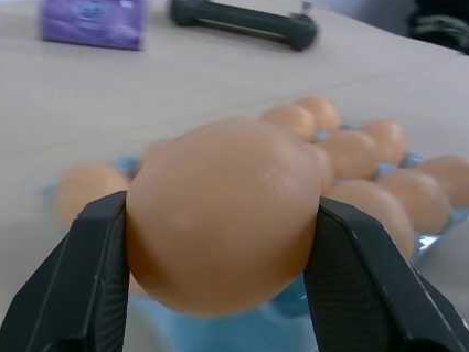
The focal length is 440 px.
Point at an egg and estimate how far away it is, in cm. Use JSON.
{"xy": [222, 208], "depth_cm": 8.4}
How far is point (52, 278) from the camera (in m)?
0.069
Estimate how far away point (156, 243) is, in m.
0.087
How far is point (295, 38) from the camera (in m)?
0.590
